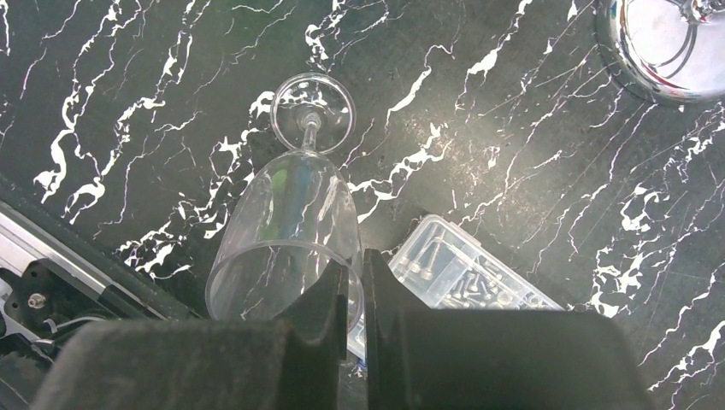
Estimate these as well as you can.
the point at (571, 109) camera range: 314 mm
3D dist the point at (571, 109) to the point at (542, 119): 25 mm
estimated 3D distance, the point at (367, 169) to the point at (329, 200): 184 mm
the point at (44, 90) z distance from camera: 337 mm
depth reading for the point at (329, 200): 151 mm
